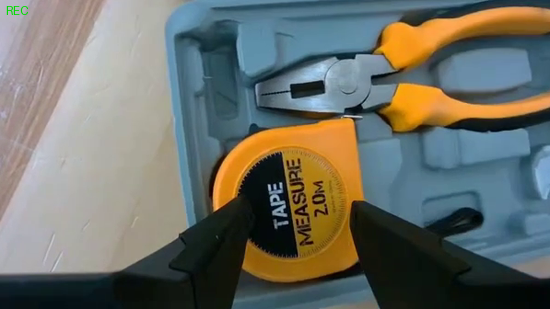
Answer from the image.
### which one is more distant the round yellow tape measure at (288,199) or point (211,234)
round yellow tape measure at (288,199)

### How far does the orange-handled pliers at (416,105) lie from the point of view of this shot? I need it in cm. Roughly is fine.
12

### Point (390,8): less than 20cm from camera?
Yes

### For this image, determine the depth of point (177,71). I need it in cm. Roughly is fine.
11

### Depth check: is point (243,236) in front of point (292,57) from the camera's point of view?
Yes

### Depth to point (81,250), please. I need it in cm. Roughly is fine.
12

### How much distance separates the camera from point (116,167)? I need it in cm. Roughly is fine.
13

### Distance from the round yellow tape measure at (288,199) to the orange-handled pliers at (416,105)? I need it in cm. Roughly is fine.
6

